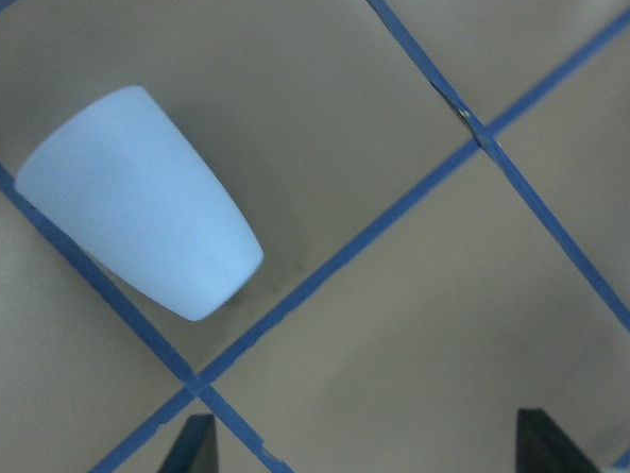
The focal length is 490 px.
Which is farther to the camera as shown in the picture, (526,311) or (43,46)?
(526,311)

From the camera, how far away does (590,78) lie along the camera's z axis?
34.0 cm

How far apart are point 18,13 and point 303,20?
163 mm

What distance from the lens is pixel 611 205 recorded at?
341 millimetres

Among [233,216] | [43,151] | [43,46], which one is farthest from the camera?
[43,46]

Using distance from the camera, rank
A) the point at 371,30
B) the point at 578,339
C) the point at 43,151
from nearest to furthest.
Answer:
the point at 43,151 → the point at 371,30 → the point at 578,339

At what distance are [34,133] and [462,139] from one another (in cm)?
26.0

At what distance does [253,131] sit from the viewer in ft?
0.997

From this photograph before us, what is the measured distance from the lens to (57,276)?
28.5cm

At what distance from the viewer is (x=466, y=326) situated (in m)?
0.323

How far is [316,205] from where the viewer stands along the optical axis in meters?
0.309

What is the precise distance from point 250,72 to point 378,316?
17.1 cm

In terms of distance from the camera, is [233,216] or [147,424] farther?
[147,424]

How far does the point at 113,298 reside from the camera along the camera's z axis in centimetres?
28.9

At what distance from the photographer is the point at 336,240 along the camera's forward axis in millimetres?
310

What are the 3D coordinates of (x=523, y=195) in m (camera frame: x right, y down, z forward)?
(0.140, -0.028, 0.330)

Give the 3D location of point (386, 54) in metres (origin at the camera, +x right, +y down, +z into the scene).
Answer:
(0.046, -0.116, 0.317)

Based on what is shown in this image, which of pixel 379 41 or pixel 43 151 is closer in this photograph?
pixel 43 151

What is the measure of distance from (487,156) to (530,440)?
9.07 inches

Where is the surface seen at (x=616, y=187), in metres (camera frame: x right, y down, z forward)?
(0.212, -0.034, 0.342)

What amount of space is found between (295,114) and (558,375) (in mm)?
249

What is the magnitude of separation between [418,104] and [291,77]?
8.3 centimetres

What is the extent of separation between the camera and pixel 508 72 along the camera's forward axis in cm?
33.0
